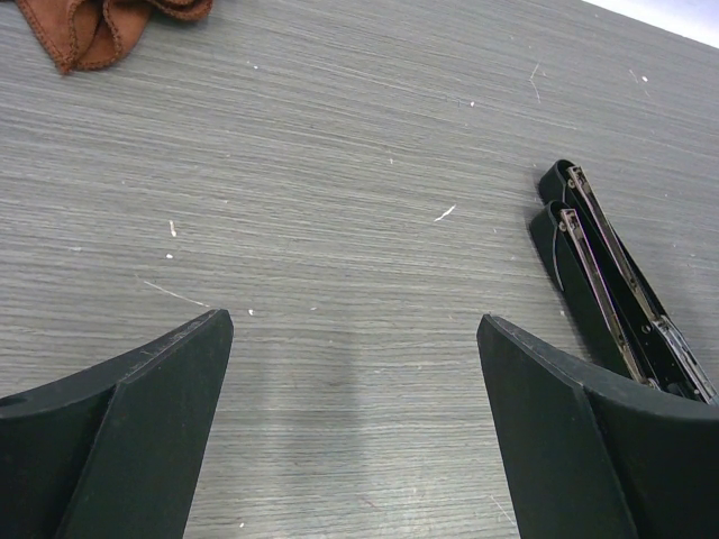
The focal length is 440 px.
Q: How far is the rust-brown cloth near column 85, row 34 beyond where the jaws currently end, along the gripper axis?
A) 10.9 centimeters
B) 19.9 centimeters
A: B
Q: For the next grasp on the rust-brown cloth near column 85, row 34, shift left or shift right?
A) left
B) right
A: A
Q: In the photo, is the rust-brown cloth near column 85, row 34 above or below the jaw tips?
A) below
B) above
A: B
